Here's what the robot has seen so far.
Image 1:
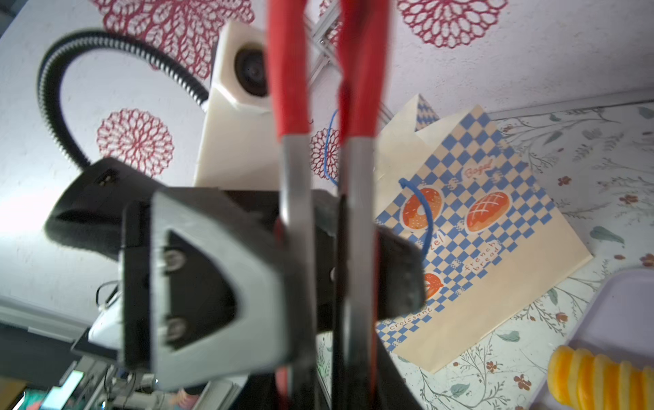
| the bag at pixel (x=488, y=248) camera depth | 280mm |
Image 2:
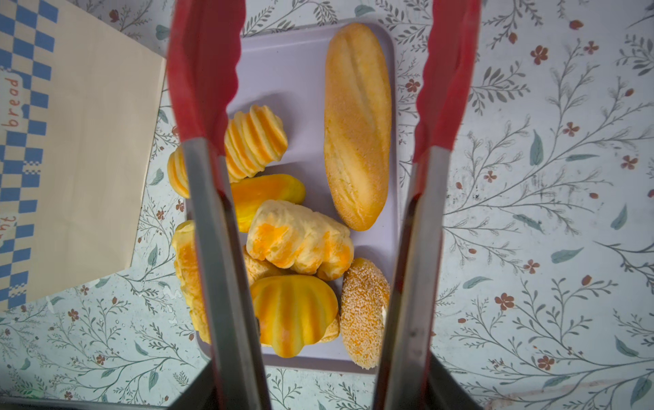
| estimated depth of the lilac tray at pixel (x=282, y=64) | 275mm |
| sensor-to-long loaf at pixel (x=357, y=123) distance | 215mm |
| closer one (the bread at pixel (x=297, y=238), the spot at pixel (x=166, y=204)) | the bread at pixel (x=297, y=238) |
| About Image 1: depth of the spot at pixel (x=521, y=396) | 291mm |
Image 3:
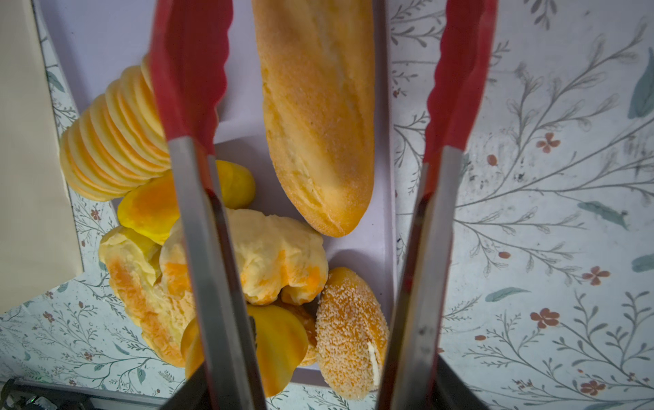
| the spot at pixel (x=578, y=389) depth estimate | 197mm |
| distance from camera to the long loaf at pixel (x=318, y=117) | 121mm |
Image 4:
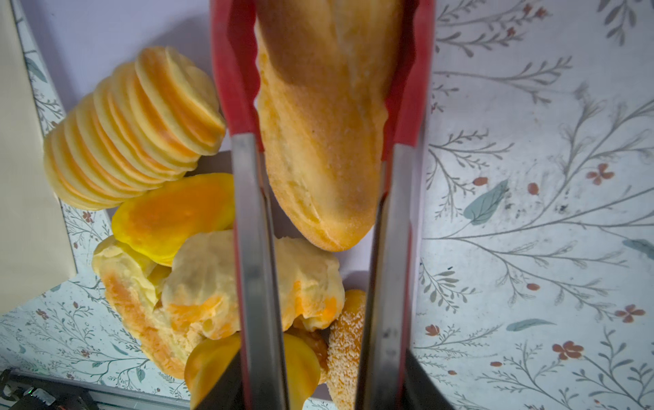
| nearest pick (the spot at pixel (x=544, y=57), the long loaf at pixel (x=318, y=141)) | the long loaf at pixel (x=318, y=141) |
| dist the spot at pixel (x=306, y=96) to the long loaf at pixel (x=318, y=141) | 18mm |
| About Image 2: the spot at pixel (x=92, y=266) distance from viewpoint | 285mm |
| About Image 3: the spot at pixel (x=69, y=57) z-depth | 199mm |
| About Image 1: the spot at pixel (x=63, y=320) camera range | 617mm |
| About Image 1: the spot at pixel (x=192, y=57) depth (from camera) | 623mm |
